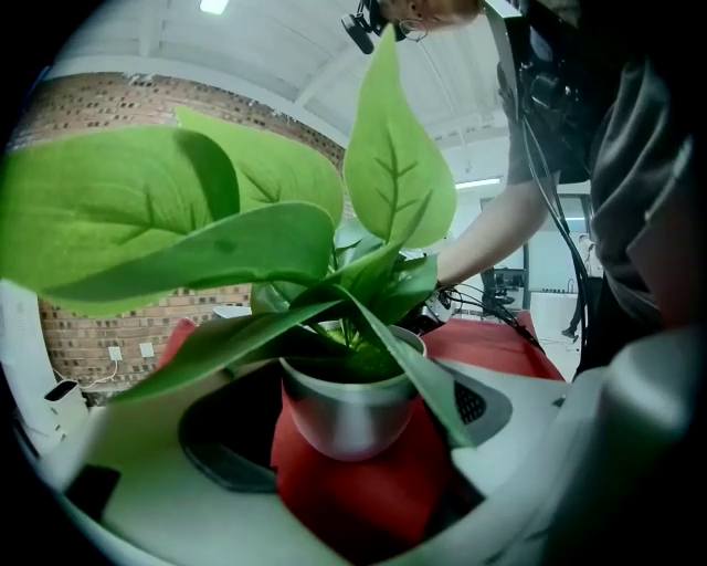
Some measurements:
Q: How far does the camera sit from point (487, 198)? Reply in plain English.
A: Around 11.3 feet.
